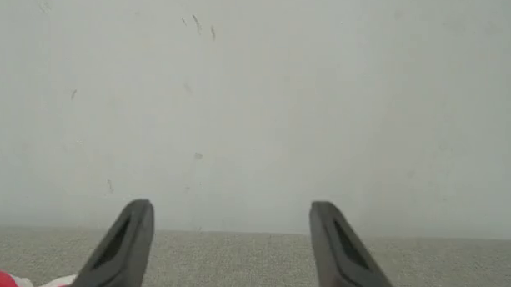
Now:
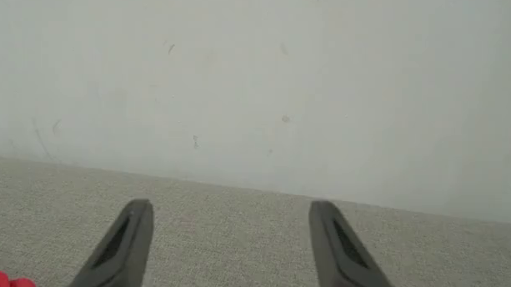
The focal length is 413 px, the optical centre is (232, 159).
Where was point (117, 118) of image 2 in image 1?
[23, 168]
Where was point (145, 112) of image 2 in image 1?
[53, 159]
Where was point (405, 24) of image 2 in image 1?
[298, 58]
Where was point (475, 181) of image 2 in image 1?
[382, 199]
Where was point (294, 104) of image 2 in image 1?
[204, 141]
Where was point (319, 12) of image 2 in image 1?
[217, 50]
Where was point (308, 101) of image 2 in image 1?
[217, 136]
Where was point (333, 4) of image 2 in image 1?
[229, 43]
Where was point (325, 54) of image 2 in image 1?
[228, 91]
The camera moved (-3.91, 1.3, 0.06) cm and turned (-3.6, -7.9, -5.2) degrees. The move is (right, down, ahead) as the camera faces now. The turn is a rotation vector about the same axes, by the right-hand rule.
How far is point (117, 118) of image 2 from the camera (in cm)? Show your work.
Same point in image 1: (23, 168)
Lens distortion: small
With the camera's turn undone = (23, 168) rotated by (3.6, 7.9, 5.2) degrees = (91, 127)
Disparity in x = 91 - 117 = -26 px
Pixels from centre = 91 - 232 = -141 px
Depth = (focal length * move right - pixels from centre * move ahead) / disparity = (413 * (-3.91) - (-141) * 0.06) / (-26) = (-1614.83 - (-8.46)) / (-26) = -1606.37 / (-26) = 61.8 cm
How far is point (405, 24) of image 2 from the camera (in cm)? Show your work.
Same point in image 1: (298, 58)
Lens distortion: small
With the camera's turn undone = (298, 58) rotated by (3.6, 7.9, 5.2) degrees = (370, 35)
Disparity in x = 370 - 405 = -35 px
Pixels from centre = 370 - 232 = 138 px
Depth = (focal length * move right - pixels from centre * move ahead) / disparity = (413 * (-3.91) - 138 * 0.06) / (-35) = (-1614.83 - 8.28) / (-35) = -1623.11 / (-35) = 46.4 cm
